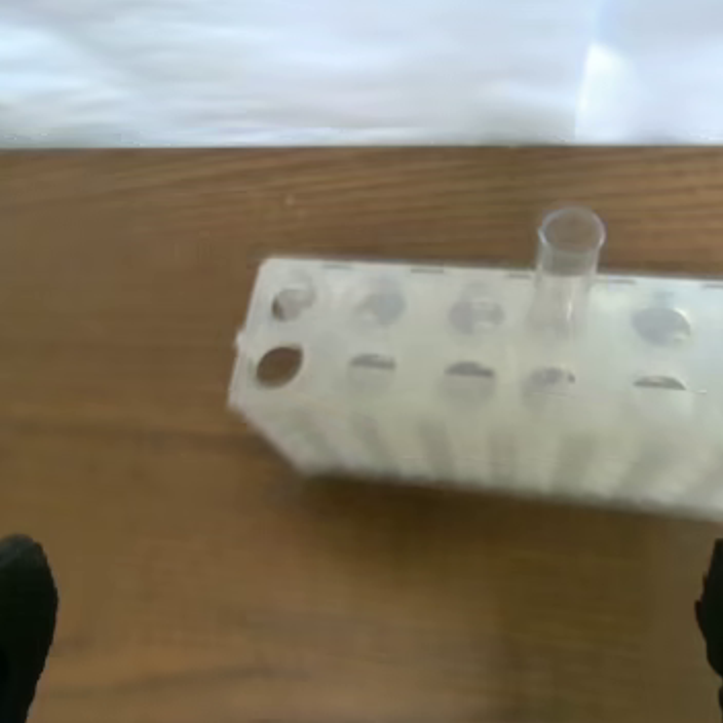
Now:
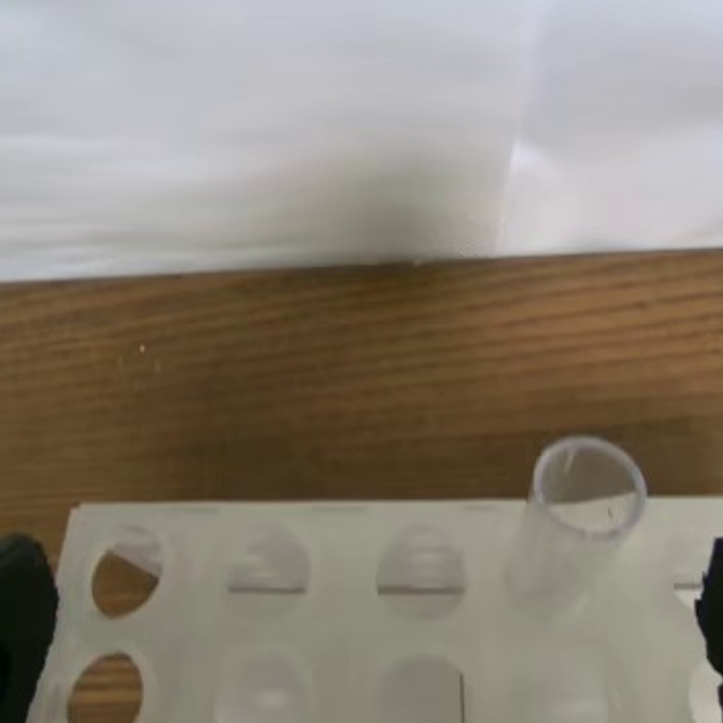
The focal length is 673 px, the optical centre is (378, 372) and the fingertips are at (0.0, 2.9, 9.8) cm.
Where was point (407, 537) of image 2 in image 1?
[470, 293]
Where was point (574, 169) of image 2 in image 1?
[635, 67]
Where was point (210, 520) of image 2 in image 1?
[346, 273]
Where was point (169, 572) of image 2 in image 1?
[319, 299]
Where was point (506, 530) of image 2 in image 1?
[531, 290]
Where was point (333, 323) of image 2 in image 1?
[439, 189]
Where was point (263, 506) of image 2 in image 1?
[380, 269]
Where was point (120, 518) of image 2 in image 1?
[291, 267]
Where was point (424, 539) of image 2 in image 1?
[479, 294]
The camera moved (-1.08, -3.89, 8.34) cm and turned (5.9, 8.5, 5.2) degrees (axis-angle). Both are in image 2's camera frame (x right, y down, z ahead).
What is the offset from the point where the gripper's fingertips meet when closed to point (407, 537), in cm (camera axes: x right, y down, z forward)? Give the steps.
Match in image 1: (470, 293)
Lens distortion: small
Without the rotation = (470, 293) rotated by (-5.9, -8.5, -5.2) degrees = (365, 360)
Parallax in y = 360 - 537 = -177 px
Pixels from centre = 360 - 372 = -12 px
Depth = (focal length * move down - pixels from centre * move ahead) / parallax = (673 * (-3.89) - (-12) * 8.34) / (-177) = (-2617.97 - (-100.08)) / (-177) = -2517.89 / (-177) = 14.2 cm
Right of the camera = (x - centre x) * depth / focal length = (407 - 378) * 14.2 / 673 = 0.6 cm
Down from the camera = (y - centre y) * depth / focal length = (537 - 372) * 14.2 / 673 = 3.5 cm
Offset = (right, down, depth) - fingertips = (0.6, 3.5, 14.2) - (0.0, 2.9, 9.8) = (0.6, 0.6, 4.4) cm
Between the fingers? no
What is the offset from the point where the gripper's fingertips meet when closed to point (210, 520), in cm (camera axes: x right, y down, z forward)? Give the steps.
Match in image 1: (346, 273)
Lens distortion: small
Without the rotation = (346, 273) rotated by (-5.9, -8.5, -5.2) degrees = (239, 350)
Parallax in y = 350 - 520 = -170 px
Pixels from centre = 350 - 372 = -22 px
Depth = (focal length * move down - pixels from centre * move ahead) / parallax = (673 * (-3.89) - (-22) * 8.34) / (-170) = (-2617.97 - (-183.48)) / (-170) = -2434.49 / (-170) = 14.3 cm
Right of the camera = (x - centre x) * depth / focal length = (210 - 378) * 14.3 / 673 = -3.6 cm
Down from the camera = (y - centre y) * depth / focal length = (520 - 372) * 14.3 / 673 = 3.1 cm
Offset = (right, down, depth) - fingertips = (-3.6, 3.1, 14.3) - (0.0, 2.9, 9.8) = (-3.6, 0.2, 4.5) cm
Between the fingers? no
